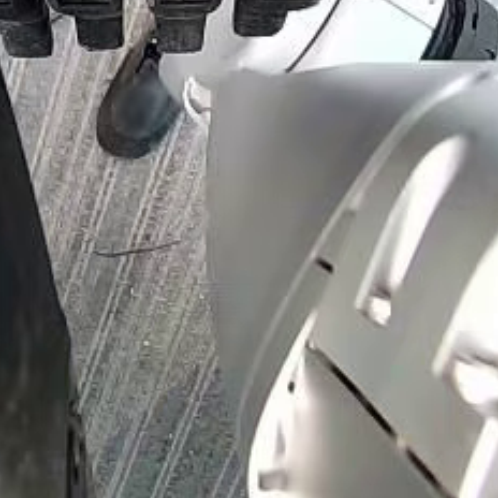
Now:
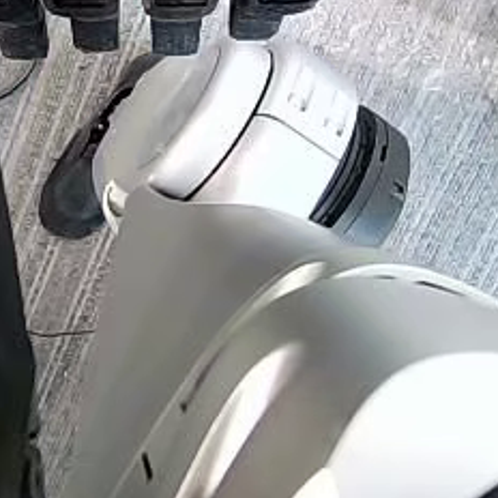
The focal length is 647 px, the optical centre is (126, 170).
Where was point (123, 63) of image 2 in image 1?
out of view
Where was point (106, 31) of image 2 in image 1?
on the gripper
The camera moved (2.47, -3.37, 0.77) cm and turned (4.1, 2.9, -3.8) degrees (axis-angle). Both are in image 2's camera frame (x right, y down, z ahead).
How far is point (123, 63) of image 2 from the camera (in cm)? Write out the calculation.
In image 1: out of view, so can't triangulate
Estimated depth ≈ 59.7 cm
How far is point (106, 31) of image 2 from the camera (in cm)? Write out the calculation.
In image 1: it moves with the camera, so can't triangulate
Estimated depth ≈ 13.6 cm
